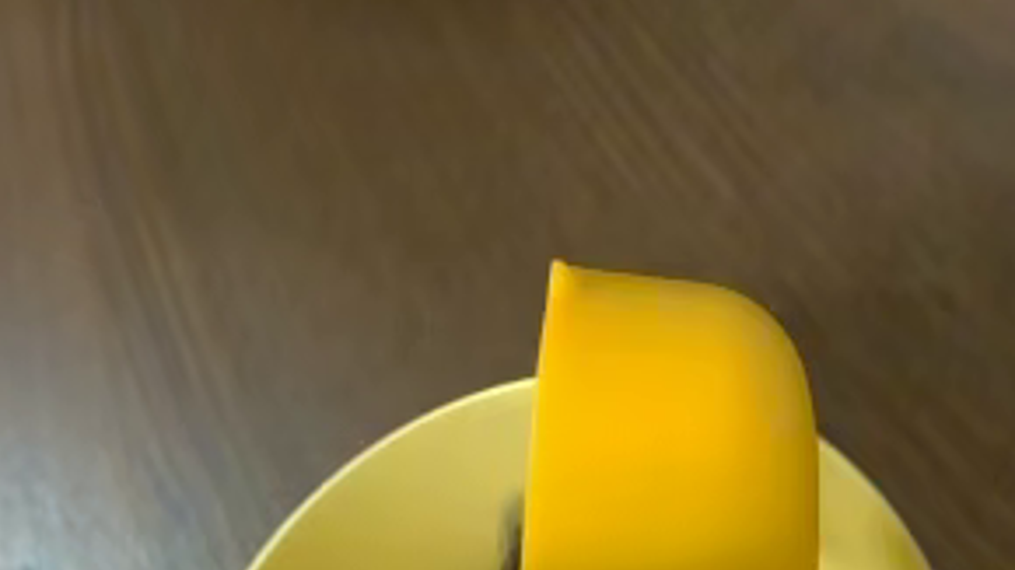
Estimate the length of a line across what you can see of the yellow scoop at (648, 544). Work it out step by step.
Real span ≈ 3.0 cm
Endpoints: (525, 532), (818, 561)
Span in pixels = √((818 − 525)² + (561 − 532)²) = 294 px
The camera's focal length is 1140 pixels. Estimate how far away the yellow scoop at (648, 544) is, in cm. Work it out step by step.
Depth = focal length × real span / span in pixels = 1140 × 3.0 / 294 = 11.6 cm
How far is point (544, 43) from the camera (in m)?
0.401
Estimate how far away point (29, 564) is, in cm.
33.3
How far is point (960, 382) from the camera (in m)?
0.273
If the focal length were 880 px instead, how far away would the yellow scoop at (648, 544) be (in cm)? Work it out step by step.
Depth = focal length × real span / span in pixels = 880 × 3.0 / 294 = 9.0 cm
